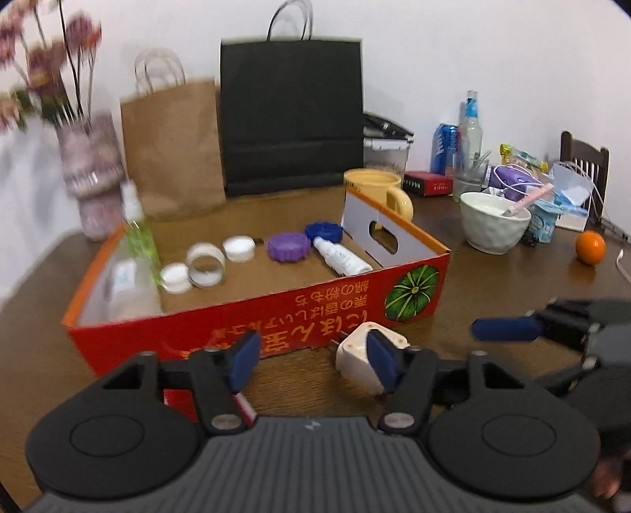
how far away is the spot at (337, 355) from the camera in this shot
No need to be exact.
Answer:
214 millimeters
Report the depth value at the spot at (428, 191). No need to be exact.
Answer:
606 millimeters
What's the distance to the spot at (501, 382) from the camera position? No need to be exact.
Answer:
75 millimeters
